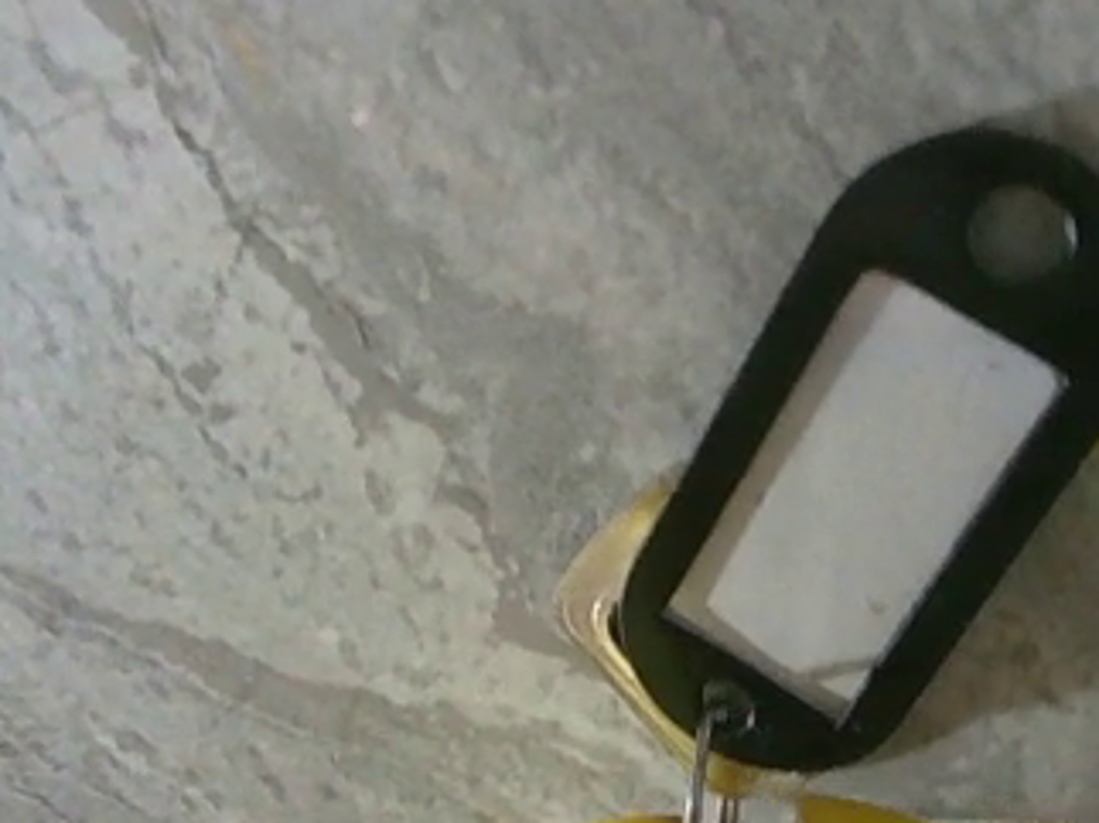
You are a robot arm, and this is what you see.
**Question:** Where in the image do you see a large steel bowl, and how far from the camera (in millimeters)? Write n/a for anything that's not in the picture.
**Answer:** n/a

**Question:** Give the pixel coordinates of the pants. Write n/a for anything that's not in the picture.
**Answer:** n/a

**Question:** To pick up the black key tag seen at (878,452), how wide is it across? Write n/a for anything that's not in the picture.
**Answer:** 21 mm

